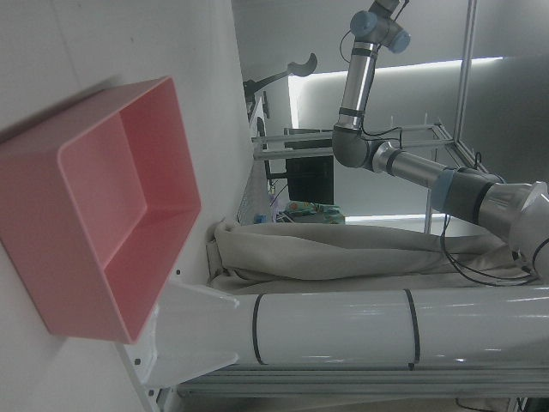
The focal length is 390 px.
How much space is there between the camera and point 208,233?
1072 mm

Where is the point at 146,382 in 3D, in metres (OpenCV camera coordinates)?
(-0.210, 0.288, 0.640)

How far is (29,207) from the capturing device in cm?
36.0

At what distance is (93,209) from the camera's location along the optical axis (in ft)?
1.806

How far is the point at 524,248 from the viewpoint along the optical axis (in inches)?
32.14

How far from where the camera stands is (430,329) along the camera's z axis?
2.038 feet

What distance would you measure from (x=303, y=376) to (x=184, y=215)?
391 millimetres

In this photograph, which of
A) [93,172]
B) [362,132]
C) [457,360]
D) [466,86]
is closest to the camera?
[93,172]

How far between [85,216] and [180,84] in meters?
0.501

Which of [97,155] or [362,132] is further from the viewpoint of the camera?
[362,132]

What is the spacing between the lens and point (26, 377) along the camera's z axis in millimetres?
409

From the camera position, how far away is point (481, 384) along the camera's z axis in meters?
0.723

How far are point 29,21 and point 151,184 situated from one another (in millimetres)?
308

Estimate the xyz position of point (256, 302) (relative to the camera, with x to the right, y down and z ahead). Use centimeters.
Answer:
(-3.4, 17.1, 68.9)

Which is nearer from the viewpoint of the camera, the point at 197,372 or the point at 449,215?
the point at 197,372

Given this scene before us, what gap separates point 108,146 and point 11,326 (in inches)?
11.49

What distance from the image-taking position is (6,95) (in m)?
0.407

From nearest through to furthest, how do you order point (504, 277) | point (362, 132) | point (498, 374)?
point (498, 374) < point (504, 277) < point (362, 132)

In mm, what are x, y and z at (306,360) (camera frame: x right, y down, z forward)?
(50, 260, 660)

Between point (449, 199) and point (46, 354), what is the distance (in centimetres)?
91.2

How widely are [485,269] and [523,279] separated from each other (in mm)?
91

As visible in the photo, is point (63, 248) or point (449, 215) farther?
point (449, 215)

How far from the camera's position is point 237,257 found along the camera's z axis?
102.8 cm
